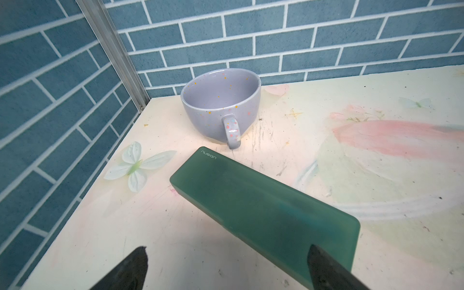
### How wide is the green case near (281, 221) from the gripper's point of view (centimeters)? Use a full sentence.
The span of the green case near (281, 221) from edge to edge is 7.4 centimeters.

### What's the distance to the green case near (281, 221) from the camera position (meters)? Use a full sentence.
The depth of the green case near (281, 221) is 0.167 meters.

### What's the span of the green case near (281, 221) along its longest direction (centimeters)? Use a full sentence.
Along its longest axis, the green case near (281, 221) measures 20.8 centimeters.

